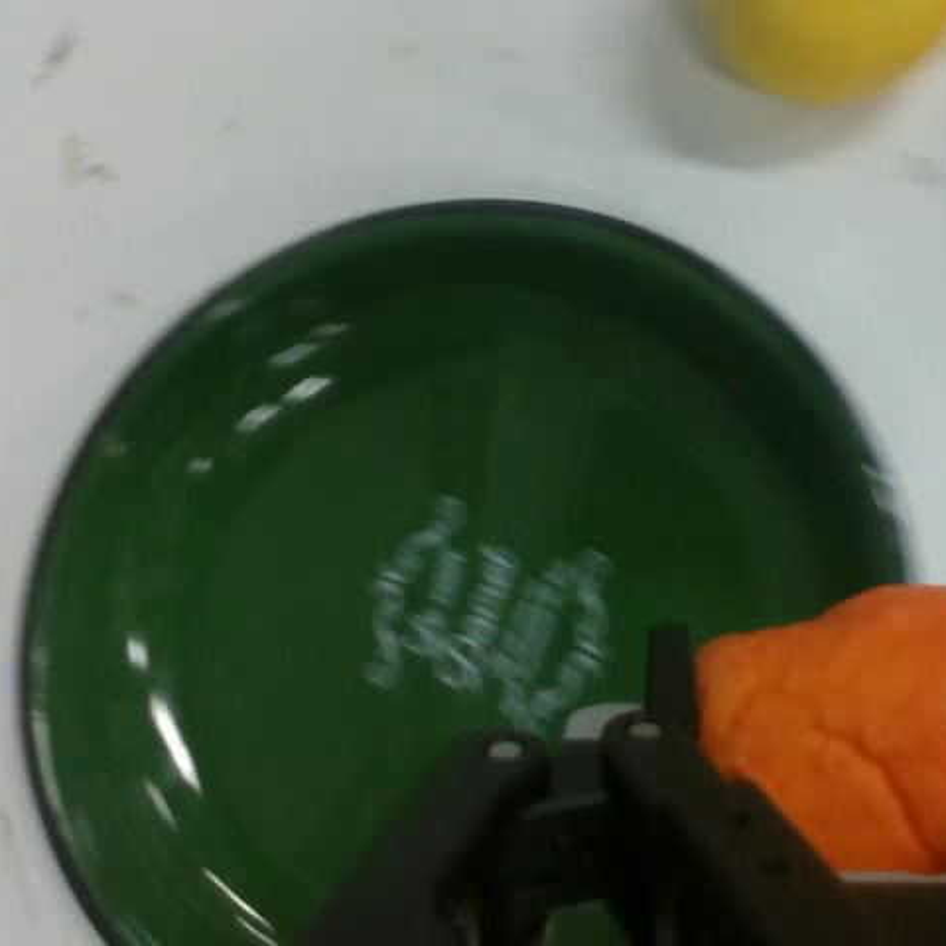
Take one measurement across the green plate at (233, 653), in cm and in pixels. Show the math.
Actual span ~ 22.0 cm
Opposite edges: (28, 751), (767, 309)
Span in pixels = sqrt((767 - 28)**2 + (751 - 309)**2) = 861 px
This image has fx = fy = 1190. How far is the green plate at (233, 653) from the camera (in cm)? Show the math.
Depth = focal length * actual span / span in pixels = 1190 * 22.0 / 861 = 30.4 cm
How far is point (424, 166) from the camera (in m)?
0.344
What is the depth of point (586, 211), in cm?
31.8
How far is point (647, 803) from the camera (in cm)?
11.7
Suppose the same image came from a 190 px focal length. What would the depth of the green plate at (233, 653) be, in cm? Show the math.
Depth = focal length * actual span / span in pixels = 190 * 22.0 / 861 = 4.9 cm
